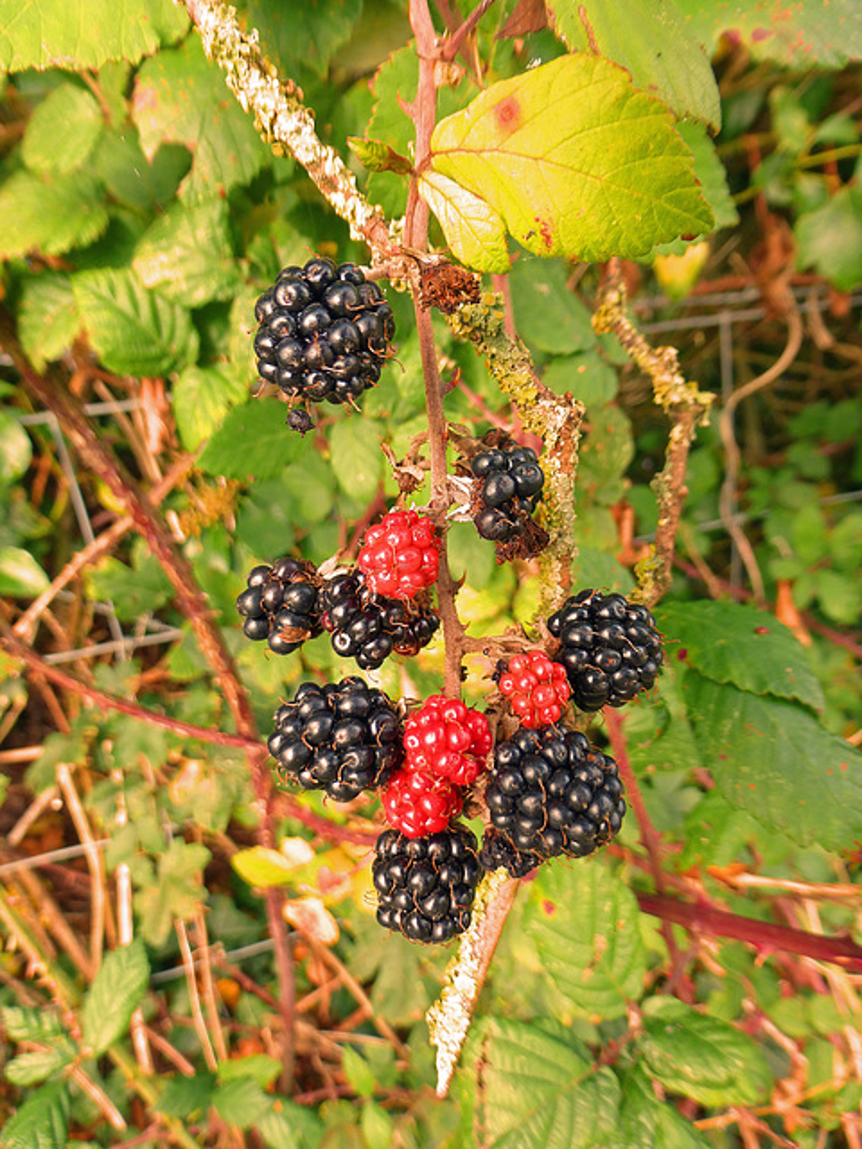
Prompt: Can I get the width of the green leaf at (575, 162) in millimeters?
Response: 26 millimeters

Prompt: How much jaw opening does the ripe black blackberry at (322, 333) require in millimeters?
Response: 20 millimeters

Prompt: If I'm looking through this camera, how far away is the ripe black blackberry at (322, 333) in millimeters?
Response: 113 millimeters

